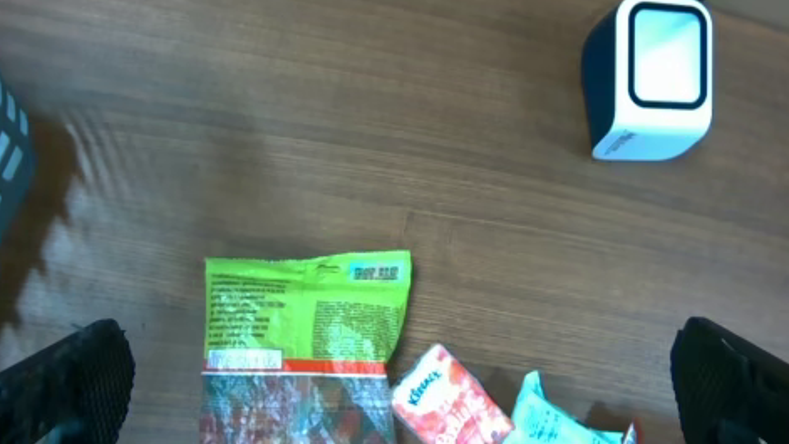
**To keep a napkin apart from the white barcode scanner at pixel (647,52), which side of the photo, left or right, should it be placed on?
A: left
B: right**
A

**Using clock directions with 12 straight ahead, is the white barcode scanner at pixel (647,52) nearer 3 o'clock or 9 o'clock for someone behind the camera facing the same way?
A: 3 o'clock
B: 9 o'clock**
A

